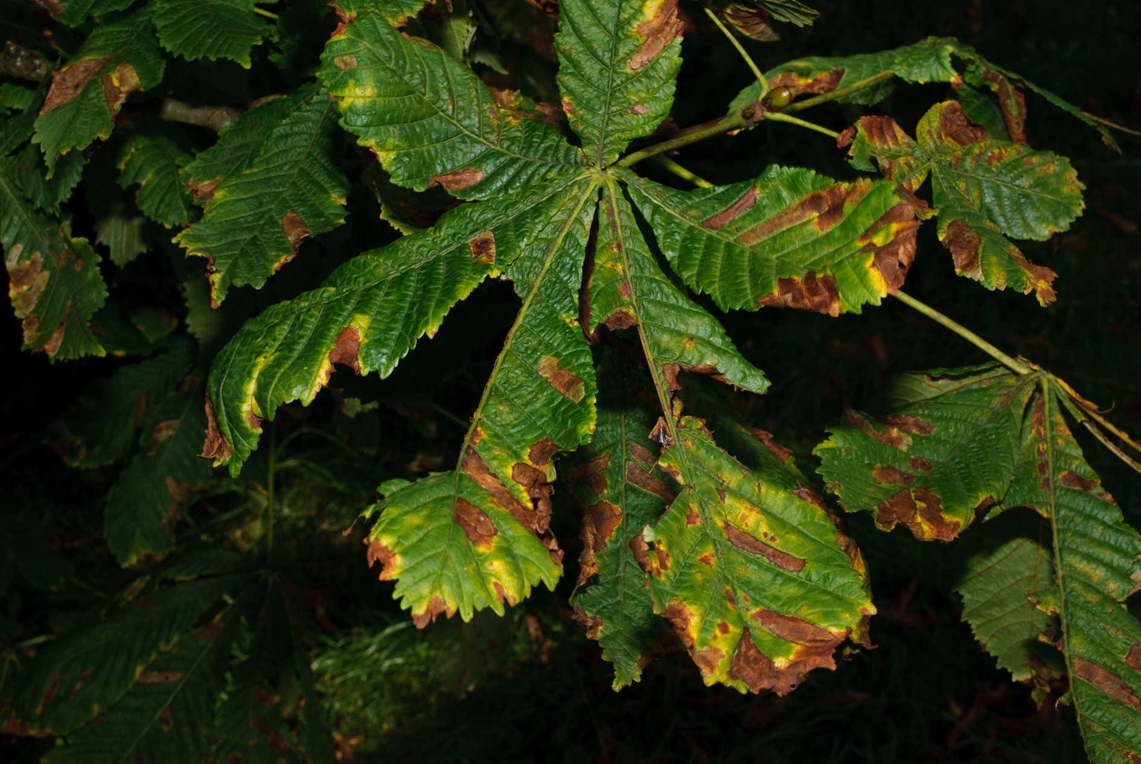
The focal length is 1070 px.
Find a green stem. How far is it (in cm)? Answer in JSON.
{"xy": [965, 334], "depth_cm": 39.4}
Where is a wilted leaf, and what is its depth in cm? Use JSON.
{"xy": [978, 192], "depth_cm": 38.9}
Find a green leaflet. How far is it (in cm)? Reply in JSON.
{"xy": [502, 448], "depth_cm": 33.2}
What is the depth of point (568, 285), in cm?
34.0
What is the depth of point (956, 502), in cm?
38.1
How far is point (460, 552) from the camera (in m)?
0.32
